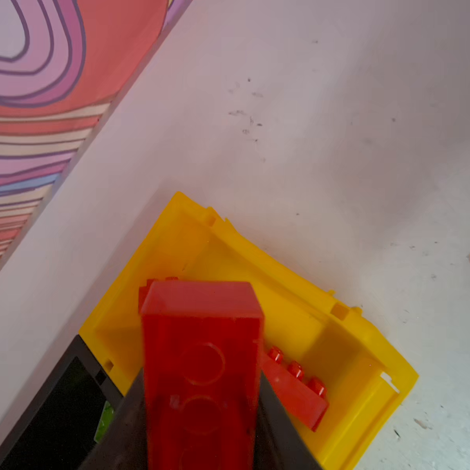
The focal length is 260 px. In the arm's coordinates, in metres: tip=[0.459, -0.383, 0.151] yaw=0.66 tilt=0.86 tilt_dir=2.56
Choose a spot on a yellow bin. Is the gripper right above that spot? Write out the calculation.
Yellow bin: pixel (187, 226)
Spot straight below the gripper: (196, 383)
Error right in the picture ≈ -0.034 m
Error up in the picture ≈ 0.085 m
Picture right, in the arm's axes = (cos(yaw), sin(yaw)) = (cos(0.66), sin(0.66)) = (0.790, 0.613)
Picture up, in the arm's axes = (-sin(yaw), cos(yaw)) = (-0.613, 0.790)
Move = error right × picture right + error up × picture up = -0.034 × (0.790, 0.613) + 0.085 × (-0.613, 0.790) = (-0.079, 0.046) m
New position = tip + move = (0.459, -0.383) + (-0.079, 0.046) = (0.380, -0.337) m
Length of the move = √((-0.079)² + 0.046²) = 0.091 m
Lined up (within 0.02 m)? 0.091 ≥ 0.02, so no
